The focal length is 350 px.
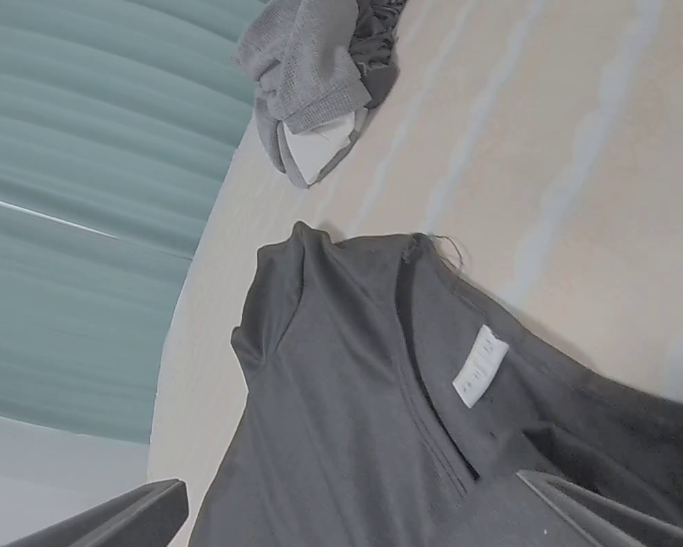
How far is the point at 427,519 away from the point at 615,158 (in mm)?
176

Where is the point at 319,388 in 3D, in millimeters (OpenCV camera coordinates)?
(-16, 83, 247)

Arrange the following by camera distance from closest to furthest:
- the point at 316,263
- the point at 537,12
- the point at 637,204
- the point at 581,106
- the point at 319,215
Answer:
the point at 637,204 < the point at 581,106 < the point at 537,12 < the point at 316,263 < the point at 319,215

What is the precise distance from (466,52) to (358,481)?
0.945 feet

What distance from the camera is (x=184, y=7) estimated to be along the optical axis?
3.897 feet

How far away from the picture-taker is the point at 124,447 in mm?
2220

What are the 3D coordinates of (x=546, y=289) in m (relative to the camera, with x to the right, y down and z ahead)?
(0.084, 0.005, 0.134)

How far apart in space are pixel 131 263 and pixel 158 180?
45.9 cm

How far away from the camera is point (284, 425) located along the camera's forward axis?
0.926ft

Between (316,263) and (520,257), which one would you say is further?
(316,263)

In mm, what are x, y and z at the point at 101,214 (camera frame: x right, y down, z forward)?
(-1128, -296, 1481)

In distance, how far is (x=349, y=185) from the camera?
0.32m

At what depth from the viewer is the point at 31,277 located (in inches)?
58.26

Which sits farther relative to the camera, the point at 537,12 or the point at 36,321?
the point at 36,321

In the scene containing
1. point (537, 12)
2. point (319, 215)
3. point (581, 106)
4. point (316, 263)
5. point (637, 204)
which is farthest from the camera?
point (319, 215)

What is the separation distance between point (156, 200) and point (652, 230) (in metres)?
1.77

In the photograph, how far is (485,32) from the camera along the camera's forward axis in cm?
21.2

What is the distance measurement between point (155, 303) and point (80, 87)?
1130mm

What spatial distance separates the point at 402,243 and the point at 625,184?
12.3 centimetres

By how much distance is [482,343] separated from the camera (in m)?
0.15

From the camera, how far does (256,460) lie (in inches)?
12.25

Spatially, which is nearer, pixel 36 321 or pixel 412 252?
pixel 412 252

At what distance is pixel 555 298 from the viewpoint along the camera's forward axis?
12.9 centimetres
